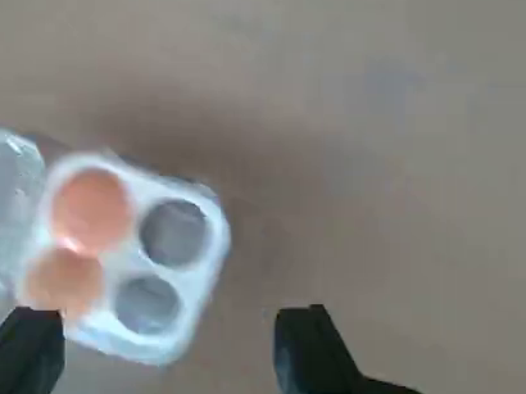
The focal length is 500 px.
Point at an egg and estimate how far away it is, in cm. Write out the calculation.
Pixel: (90, 205)
Edges: (53, 231), (126, 194)
Span in the image = √((126 - 53)² + (231 - 194)²) = 82 px
Actual span ≈ 4.0 cm
Distance from the camera = focal length · actual span / span in the image = 500 · 4.0 / 82 = 24.4 cm
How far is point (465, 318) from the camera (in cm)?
30.3
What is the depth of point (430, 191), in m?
0.289
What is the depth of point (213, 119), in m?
0.286
